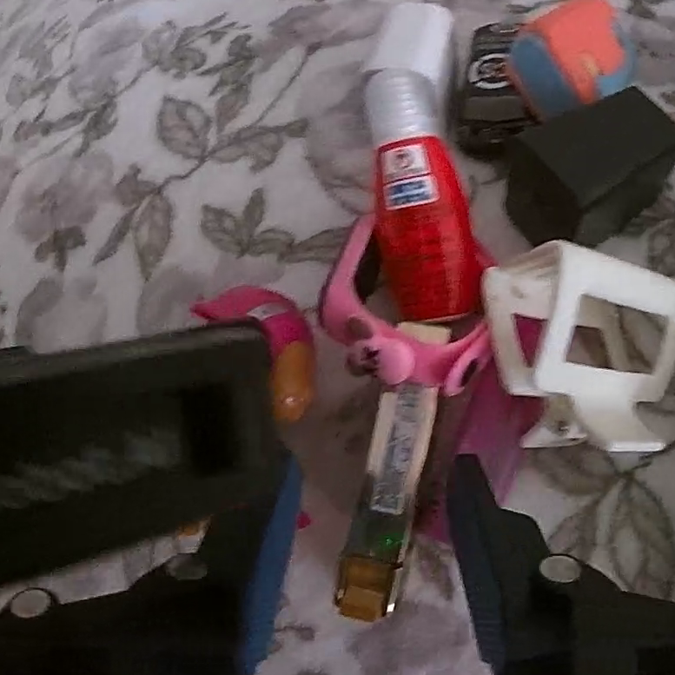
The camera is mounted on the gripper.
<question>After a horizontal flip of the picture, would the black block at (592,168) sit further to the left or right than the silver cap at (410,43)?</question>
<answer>Left.</answer>
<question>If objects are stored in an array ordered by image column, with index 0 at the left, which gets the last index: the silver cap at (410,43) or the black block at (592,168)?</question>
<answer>The black block.</answer>
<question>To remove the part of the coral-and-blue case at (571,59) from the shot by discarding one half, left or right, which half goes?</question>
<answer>Right.</answer>
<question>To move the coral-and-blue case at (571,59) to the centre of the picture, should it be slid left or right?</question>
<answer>Left.</answer>
